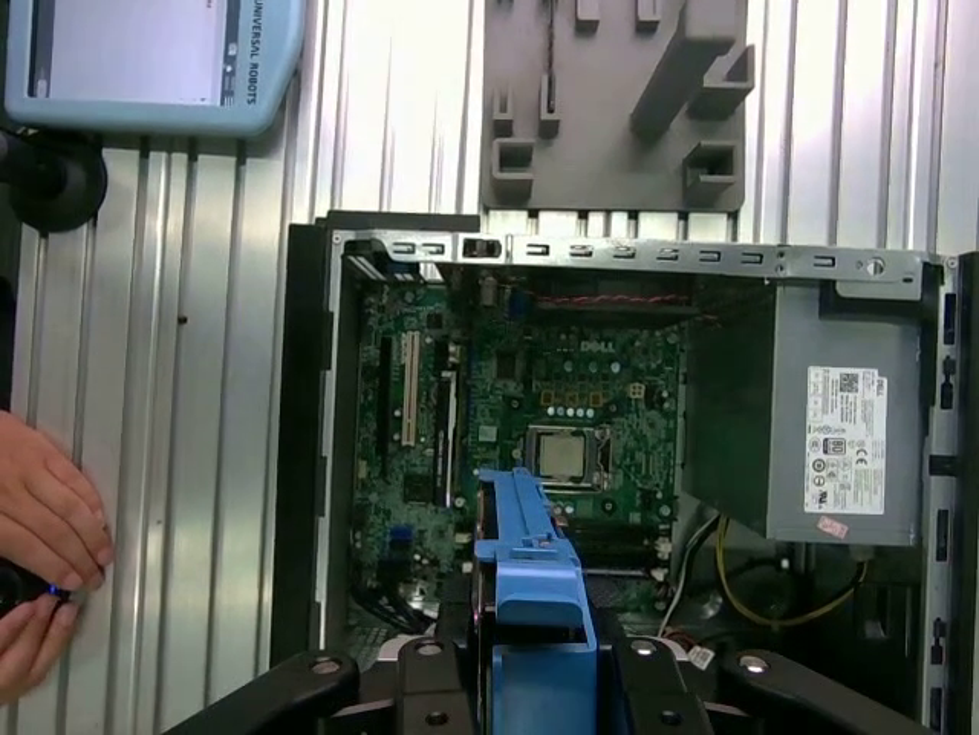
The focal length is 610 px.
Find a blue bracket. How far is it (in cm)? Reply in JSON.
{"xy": [545, 682], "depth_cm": 12.6}
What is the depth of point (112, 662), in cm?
48.7
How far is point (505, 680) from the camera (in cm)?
12.6
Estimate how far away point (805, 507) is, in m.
0.321
